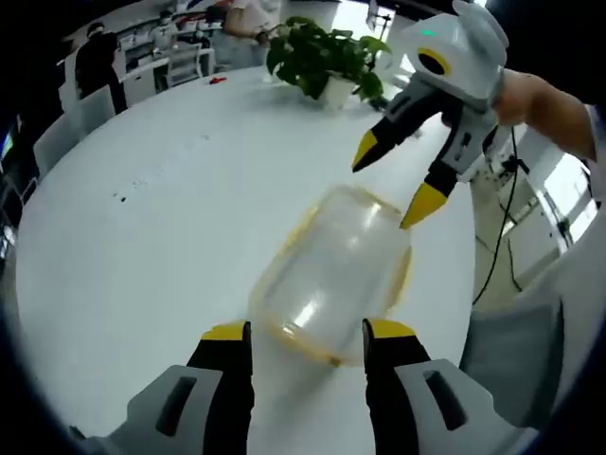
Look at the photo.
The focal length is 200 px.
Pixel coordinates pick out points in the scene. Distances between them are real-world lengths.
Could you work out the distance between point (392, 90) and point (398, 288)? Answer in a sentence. I'd say 1.321 metres.
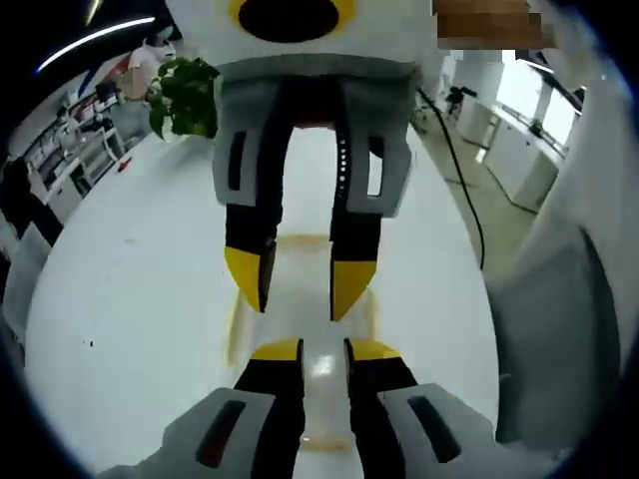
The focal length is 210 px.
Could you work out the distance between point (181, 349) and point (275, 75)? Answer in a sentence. I'd say 0.273 metres.
